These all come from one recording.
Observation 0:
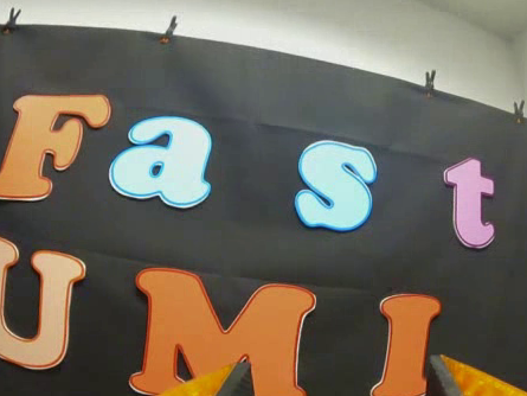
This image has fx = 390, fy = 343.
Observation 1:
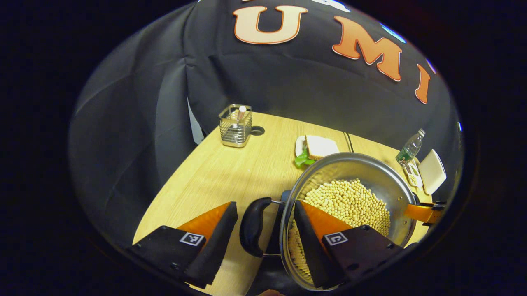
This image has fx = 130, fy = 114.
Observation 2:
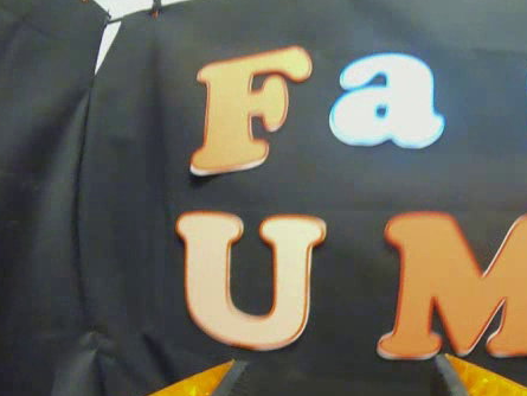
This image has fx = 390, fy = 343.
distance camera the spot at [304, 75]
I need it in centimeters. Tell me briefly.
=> 86.8 cm.
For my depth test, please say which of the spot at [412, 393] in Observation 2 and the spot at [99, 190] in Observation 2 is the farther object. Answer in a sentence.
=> The spot at [99, 190] in Observation 2 is further.
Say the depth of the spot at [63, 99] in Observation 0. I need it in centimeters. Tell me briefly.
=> Approximately 78.6 cm.
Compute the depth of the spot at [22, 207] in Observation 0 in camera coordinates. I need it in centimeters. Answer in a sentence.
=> The depth is 72.2 cm.
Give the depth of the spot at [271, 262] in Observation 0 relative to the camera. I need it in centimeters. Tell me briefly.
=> 69.4 cm.
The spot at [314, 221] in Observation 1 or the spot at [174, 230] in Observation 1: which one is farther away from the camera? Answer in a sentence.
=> The farther one is the spot at [314, 221] in Observation 1.
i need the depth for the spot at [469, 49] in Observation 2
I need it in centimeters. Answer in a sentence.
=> I'd estimate 69.7 cm.
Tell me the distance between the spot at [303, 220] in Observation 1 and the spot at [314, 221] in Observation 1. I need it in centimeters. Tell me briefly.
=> Somewhere around 1.2 cm.
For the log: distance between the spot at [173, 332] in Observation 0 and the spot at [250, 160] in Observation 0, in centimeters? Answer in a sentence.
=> My estimate is 40.8 cm.
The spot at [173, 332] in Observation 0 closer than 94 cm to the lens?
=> yep
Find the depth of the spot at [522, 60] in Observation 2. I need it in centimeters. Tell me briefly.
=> Depth: 63.2 cm.
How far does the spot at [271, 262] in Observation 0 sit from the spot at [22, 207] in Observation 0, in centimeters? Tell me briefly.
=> Straight line: 56.6 cm.
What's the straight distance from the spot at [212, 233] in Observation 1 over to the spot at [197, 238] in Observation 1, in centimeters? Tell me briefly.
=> Estimated: 2.0 cm.
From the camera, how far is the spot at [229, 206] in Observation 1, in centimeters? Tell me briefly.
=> About 13.9 cm from the camera.
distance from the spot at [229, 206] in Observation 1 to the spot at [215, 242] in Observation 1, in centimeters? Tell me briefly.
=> 6.8 cm
